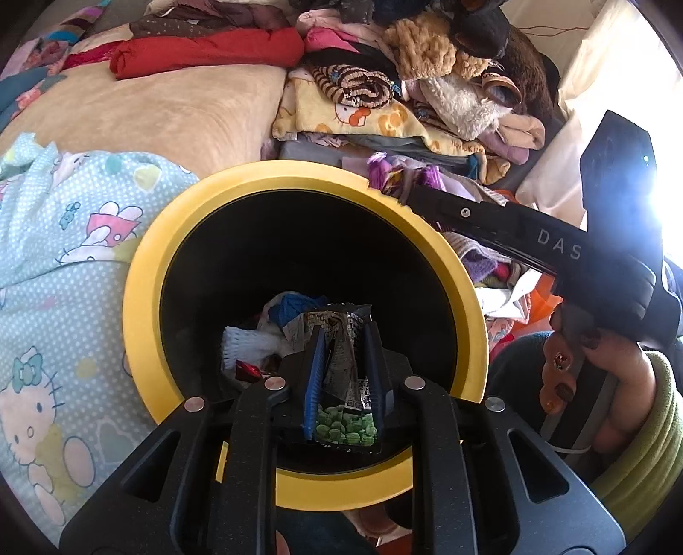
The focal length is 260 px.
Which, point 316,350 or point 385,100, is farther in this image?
point 385,100

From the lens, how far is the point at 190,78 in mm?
357

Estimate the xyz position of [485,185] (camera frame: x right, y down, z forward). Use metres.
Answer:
(0.531, -0.319, 0.823)

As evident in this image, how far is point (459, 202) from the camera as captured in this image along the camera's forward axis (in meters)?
0.12

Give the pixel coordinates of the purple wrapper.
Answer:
(384, 173)

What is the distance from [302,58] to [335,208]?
25.82 inches

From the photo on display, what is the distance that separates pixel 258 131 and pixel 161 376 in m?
0.52

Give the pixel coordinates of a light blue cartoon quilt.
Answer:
(64,239)

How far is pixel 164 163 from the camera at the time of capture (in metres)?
0.20

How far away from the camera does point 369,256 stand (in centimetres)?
28.4

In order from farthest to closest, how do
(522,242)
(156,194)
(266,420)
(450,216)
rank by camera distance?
(156,194)
(450,216)
(522,242)
(266,420)

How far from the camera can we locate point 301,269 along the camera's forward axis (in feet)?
1.04

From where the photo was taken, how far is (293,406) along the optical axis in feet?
0.23

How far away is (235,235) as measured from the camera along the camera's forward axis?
0.728 ft

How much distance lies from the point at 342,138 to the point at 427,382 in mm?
739

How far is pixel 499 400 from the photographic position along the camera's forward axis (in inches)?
2.56

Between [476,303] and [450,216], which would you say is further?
[476,303]

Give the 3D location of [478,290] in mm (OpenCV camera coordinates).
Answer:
(262, 34, 454)

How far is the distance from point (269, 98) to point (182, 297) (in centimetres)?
53.1
